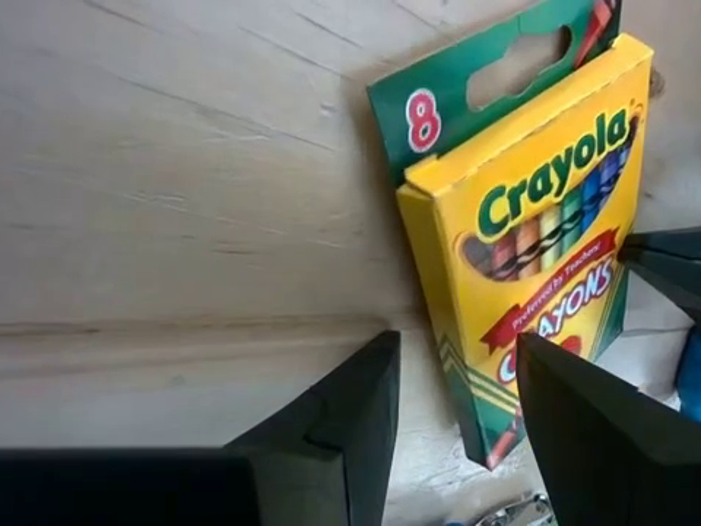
(1) From the camera, how far is the crayon box at pixel x=519, y=197? (in cm) Return JSON.
Solution: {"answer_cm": 9.4}
(2) Check whether the crayon box at pixel x=519, y=197 lies right of the TCP. Return JSON.
Solution: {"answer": true}
(3) by how far is the crayon box at pixel x=519, y=197 above or below the gripper axis in the wrist cam image
(in cm) Return JSON. Use signs: + is down.
Solution: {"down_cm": -3.6}
